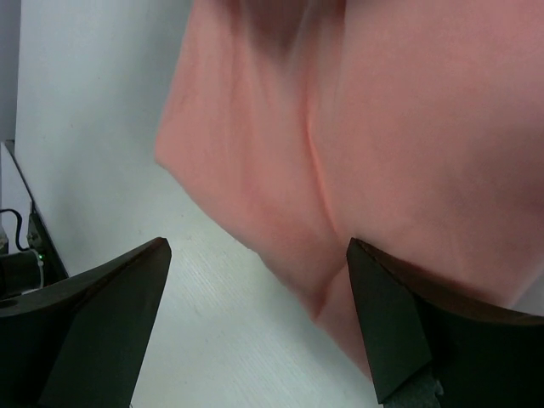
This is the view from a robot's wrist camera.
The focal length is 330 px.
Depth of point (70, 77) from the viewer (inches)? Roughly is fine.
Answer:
16 in from the camera.
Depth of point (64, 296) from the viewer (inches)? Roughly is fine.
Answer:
3 in from the camera.
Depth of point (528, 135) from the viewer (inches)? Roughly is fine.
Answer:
4 in from the camera.
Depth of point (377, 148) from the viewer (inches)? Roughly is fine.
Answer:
5 in from the camera.
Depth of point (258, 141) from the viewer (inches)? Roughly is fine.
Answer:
7 in from the camera.
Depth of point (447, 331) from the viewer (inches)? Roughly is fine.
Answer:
3 in from the camera.
